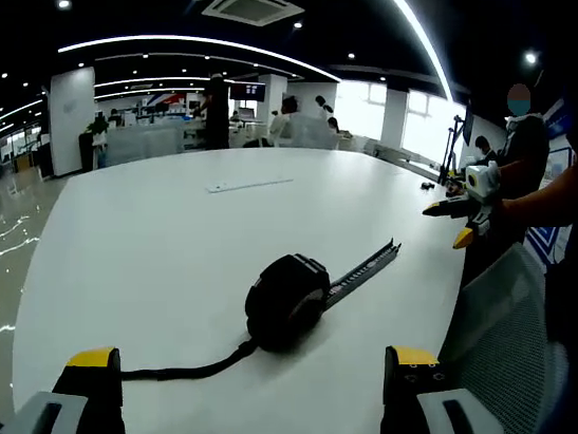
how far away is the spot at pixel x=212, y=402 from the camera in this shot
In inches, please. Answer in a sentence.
In this image, the depth of the spot at pixel x=212, y=402 is roughly 5.1 in.
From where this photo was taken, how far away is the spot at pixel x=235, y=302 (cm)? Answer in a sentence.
Seen from the camera, the spot at pixel x=235, y=302 lies at a depth of 24.0 cm.
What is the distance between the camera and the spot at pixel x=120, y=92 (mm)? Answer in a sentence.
The distance from the camera to the spot at pixel x=120, y=92 is 4247 mm.
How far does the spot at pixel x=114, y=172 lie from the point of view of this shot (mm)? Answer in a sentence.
From the lens, the spot at pixel x=114, y=172 is about 664 mm away.
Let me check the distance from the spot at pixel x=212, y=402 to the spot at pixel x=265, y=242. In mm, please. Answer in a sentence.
The straight-line distance between the spot at pixel x=212, y=402 and the spot at pixel x=265, y=242 is 258 mm.
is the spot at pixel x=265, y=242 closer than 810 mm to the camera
yes
